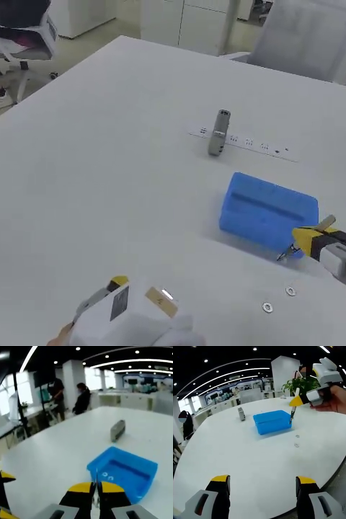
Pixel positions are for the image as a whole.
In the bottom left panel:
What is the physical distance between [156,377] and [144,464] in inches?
233.11

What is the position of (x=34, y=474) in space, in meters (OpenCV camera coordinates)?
(-0.203, 0.159, 0.314)

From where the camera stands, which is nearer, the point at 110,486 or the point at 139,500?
the point at 110,486

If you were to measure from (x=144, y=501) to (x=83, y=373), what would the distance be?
451.7cm

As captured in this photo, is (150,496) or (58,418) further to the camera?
(58,418)

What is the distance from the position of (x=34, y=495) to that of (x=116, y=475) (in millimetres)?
267

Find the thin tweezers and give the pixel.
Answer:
(96,478)

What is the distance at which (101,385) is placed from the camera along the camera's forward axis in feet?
17.749

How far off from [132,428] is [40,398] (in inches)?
65.90

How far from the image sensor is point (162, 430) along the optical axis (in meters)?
0.459

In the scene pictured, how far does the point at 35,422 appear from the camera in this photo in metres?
2.476

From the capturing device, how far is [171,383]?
3.105 metres

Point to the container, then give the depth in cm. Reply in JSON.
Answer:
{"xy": [131, 477], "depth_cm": 24.8}

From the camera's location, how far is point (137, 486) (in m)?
0.214

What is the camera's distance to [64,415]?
8.657ft

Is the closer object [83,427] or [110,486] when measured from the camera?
[110,486]

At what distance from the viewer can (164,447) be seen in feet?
1.082

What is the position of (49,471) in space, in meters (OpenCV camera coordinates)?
(-0.140, 0.144, 0.325)

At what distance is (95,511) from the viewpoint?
179mm
